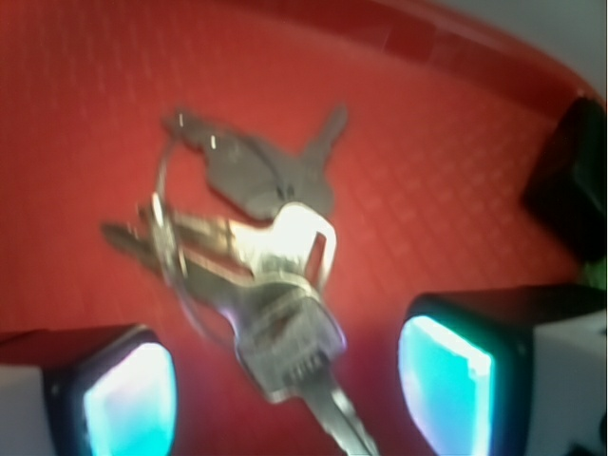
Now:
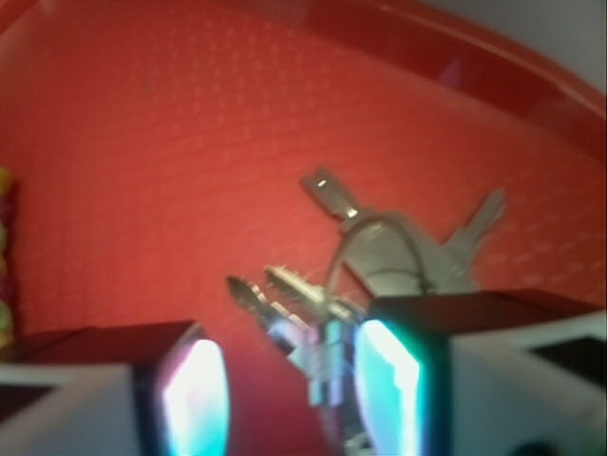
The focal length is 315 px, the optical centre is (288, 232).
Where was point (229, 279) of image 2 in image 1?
[103, 226]
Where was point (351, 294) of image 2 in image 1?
[223, 215]
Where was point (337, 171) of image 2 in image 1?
[195, 109]
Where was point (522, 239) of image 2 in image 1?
[367, 144]
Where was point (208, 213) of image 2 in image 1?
[73, 170]
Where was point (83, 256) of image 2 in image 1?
out of view
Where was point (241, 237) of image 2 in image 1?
[110, 186]
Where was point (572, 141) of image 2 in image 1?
[406, 55]
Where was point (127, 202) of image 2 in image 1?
out of view
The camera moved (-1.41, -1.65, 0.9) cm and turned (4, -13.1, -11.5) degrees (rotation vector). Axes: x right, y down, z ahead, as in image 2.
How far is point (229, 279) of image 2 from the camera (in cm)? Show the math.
Match in image 1: (103, 226)
Lens distortion: small
Without the rotation = (103, 226) rotated by (-4, 13.1, 11.5) degrees = (192, 221)
Disparity in y = 221 - 279 = -58 px
Pixels from centre = 221 - 232 = -11 px
Depth = (focal length * move down - pixels from centre * move ahead) / disparity = (315 * (-1.65) - (-11) * 0.9) / (-58) = (-519.75 - (-9.9)) / (-58) = -509.85 / (-58) = 8.8 cm
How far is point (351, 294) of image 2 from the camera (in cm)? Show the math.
Match in image 1: (223, 215)
Lens distortion: small
Without the rotation = (223, 215) rotated by (-4, 13.1, 11.5) degrees = (298, 232)
Disparity in y = 232 - 294 = -62 px
Pixels from centre = 232 - 232 = 0 px
Depth = (focal length * move down - pixels from centre * move ahead) / disparity = (315 * (-1.65) - 0 * 0.9) / (-62) = (-519.75 - 0) / (-62) = -519.75 / (-62) = 8.4 cm
